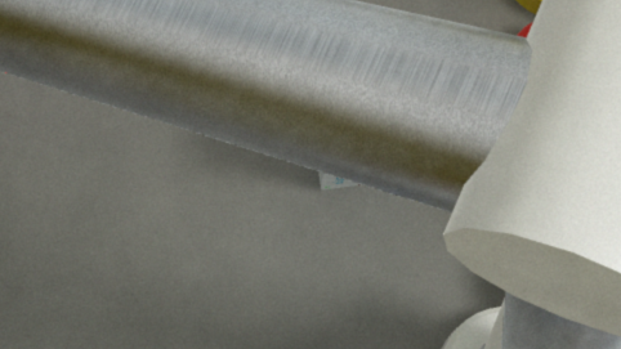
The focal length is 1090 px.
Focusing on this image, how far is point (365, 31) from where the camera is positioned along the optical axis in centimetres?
34.7

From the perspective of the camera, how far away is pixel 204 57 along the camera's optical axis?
366 mm

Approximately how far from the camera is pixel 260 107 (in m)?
0.358

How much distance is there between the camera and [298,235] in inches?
33.39

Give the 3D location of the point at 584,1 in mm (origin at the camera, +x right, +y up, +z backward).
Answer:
(79, 50, -318)

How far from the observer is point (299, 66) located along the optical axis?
0.348 m

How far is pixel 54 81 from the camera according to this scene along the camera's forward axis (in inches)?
16.32

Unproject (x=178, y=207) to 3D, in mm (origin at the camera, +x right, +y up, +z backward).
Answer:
(-104, -26, -852)

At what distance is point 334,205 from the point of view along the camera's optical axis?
2.804 ft

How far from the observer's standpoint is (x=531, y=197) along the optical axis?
11.66 inches

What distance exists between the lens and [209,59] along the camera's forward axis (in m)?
0.365

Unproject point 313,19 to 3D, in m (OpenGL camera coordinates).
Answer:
(0.001, 0.051, -0.355)
